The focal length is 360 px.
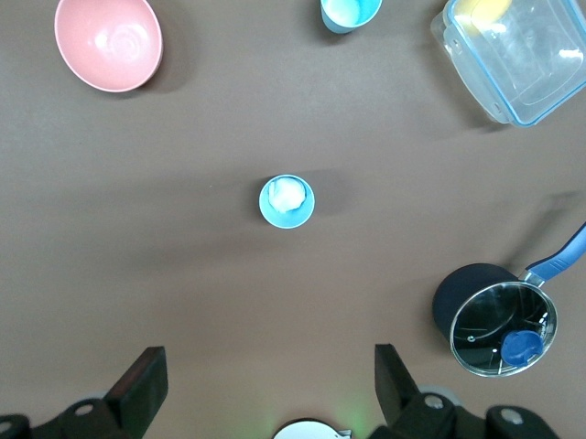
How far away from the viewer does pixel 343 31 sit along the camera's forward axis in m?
0.492

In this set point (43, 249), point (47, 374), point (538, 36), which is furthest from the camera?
point (47, 374)

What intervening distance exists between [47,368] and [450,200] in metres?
0.788

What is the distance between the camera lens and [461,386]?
0.685 m

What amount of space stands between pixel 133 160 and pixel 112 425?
52.7 centimetres

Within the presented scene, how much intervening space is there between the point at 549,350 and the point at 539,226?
256mm

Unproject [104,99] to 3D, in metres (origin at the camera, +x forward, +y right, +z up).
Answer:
(0.531, -0.288, 0.184)

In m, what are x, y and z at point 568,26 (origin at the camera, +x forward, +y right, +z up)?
(0.474, 0.367, 0.261)

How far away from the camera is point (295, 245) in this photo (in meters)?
0.601

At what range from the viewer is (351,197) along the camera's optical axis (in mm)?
579

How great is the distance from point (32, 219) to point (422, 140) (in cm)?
64.6

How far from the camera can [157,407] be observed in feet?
0.453

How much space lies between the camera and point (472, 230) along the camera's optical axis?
598 millimetres

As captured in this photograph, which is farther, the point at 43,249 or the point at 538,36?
the point at 43,249

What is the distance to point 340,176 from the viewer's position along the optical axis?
57.0 centimetres

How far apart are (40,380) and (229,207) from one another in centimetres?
50.2

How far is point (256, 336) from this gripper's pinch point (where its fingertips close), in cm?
50.8

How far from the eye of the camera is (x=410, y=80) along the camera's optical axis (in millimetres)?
532

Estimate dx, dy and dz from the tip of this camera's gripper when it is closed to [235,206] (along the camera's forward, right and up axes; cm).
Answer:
(41.7, -8.7, 8.4)

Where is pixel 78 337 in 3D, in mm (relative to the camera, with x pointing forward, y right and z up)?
(640, -396, -212)

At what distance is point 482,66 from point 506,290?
1.122 feet

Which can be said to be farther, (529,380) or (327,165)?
(529,380)

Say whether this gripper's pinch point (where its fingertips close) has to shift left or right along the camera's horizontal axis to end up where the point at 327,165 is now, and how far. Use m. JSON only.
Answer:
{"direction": "right", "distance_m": 0.062}

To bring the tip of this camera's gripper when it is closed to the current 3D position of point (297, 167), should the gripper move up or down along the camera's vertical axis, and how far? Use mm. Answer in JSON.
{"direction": "up", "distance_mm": 144}

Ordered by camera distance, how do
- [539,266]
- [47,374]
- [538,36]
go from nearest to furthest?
[538,36] < [539,266] < [47,374]

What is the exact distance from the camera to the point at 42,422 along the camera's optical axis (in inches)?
26.98
